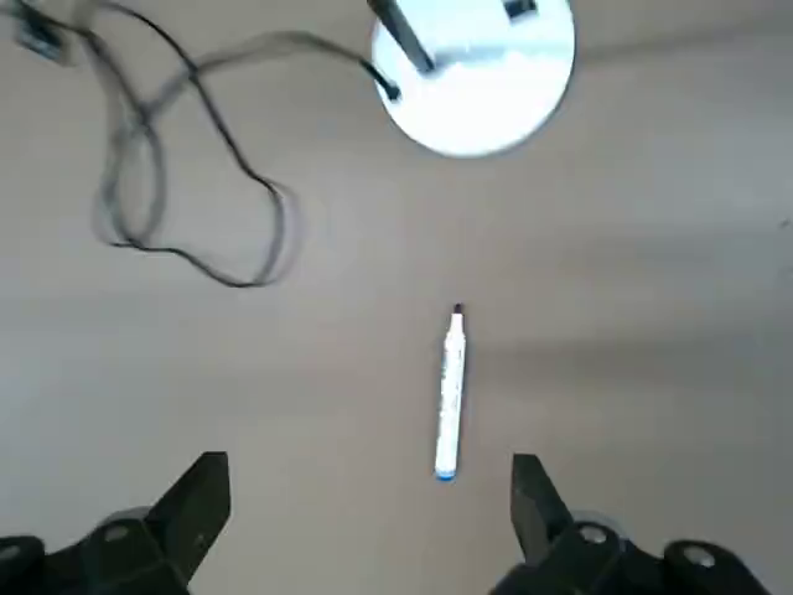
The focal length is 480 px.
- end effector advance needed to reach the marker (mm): 206
